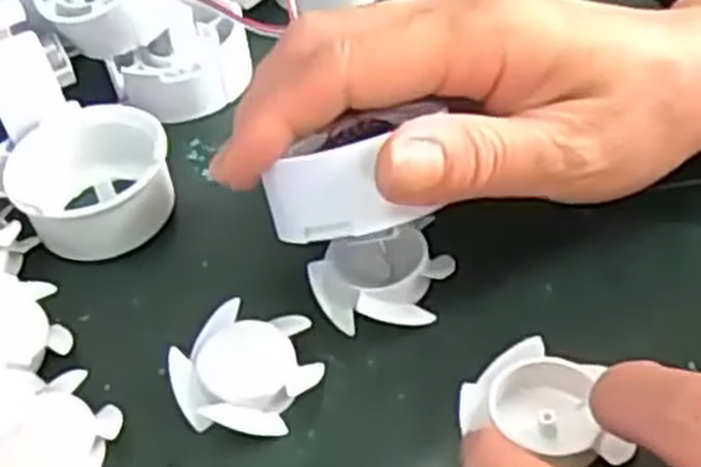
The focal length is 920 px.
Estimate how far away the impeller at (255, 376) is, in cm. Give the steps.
Edge pixels: (167, 367), (325, 367)
Physical span ≈ 4.4 cm
Span in pixels = 325 − 167 = 158 px
Distance = focal length × physical span ÷ span in pixels = 920 × 4.4 ÷ 158 = 25.6 cm
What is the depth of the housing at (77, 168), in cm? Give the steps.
Edge pixels: (2, 183), (173, 183)
Physical span ≈ 5.8 cm
Span in pixels = 173 − 2 = 171 px
Distance = focal length × physical span ÷ span in pixels = 920 × 5.8 ÷ 171 = 31.2 cm
